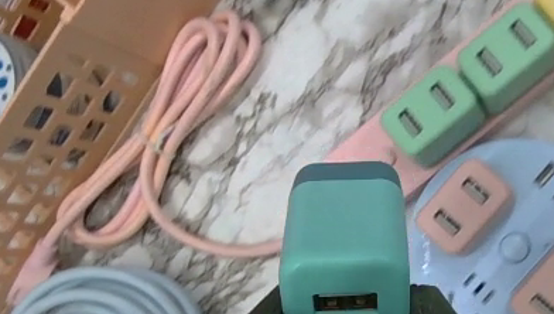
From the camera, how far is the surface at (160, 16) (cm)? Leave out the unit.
36.6
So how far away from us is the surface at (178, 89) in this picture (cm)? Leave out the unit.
39.0
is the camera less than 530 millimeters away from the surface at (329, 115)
Yes
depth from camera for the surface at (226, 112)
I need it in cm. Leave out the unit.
38.5
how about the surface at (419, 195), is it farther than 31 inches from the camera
No
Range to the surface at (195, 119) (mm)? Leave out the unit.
372
